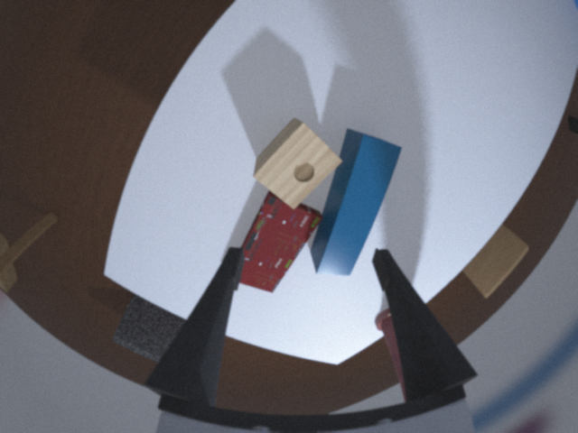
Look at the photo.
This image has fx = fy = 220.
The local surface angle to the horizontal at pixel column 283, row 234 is 0°.
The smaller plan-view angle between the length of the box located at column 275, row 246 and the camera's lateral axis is 63°.
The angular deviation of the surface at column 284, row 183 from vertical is 90°.
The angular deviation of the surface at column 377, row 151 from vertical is 90°.
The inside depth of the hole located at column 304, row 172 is 0.01 metres.
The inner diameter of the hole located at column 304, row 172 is 0.02 metres.
